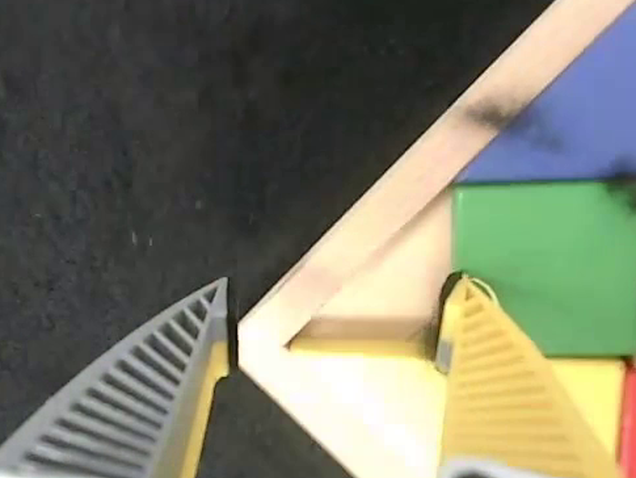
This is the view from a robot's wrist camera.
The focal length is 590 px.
the point at 420,133 observed depth: 4.9 inches
camera depth of the point at 66,7: 4.8 inches
real distance the point at 66,7 to the point at 295,458: 4.5 inches
the point at 177,281 range from camera: 5.4 inches
camera depth of the point at 29,286: 5.5 inches
the point at 9,226 camera range: 5.3 inches
